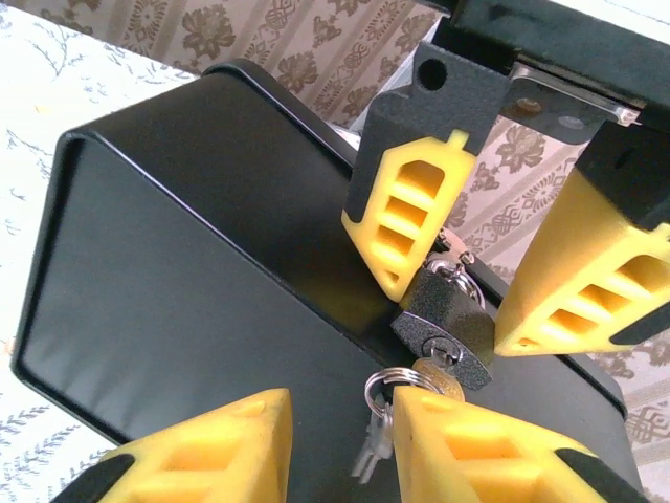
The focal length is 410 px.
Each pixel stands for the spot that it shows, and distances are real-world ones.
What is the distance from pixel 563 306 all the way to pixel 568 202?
3.3 centimetres

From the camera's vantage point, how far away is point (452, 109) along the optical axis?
82mm

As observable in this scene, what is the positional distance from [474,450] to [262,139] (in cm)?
11.2

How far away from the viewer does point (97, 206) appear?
119 millimetres

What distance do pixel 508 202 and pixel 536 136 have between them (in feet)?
0.31

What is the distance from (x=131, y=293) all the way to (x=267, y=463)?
0.09 meters

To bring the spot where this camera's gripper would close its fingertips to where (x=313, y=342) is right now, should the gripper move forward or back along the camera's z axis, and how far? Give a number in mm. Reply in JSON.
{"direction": "forward", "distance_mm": 25}

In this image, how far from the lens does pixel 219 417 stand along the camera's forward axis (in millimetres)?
76

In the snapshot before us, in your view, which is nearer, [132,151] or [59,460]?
[132,151]

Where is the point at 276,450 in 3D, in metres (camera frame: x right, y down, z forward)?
(-0.011, 0.036, 0.073)

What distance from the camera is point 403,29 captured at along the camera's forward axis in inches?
24.08

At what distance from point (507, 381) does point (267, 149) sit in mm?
121

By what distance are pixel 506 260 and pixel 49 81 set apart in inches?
21.42

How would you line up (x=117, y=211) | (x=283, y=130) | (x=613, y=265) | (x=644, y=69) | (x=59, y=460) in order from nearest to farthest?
1. (x=644, y=69)
2. (x=613, y=265)
3. (x=117, y=211)
4. (x=283, y=130)
5. (x=59, y=460)

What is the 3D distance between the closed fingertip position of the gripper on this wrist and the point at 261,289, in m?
0.04

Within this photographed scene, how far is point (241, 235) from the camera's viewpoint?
112 millimetres

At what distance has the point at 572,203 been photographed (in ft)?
0.38

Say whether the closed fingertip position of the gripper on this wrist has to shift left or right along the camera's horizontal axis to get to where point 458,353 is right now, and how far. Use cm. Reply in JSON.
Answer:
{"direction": "right", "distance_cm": 3.3}

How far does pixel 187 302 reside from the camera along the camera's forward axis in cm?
12.8

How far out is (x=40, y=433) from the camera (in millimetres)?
198

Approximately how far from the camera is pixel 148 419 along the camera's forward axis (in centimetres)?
18.4

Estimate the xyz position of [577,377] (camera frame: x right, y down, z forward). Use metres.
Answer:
(0.108, 0.057, 0.182)

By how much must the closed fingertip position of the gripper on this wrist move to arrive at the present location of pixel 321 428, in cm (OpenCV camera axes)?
(-0.7, 2.4, 4.4)

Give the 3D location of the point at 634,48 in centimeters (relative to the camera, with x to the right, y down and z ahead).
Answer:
(4.8, -3.3, 6.5)

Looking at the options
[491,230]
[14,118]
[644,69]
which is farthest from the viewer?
[491,230]

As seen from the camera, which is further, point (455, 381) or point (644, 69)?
point (455, 381)

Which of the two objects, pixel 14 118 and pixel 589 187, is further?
pixel 14 118
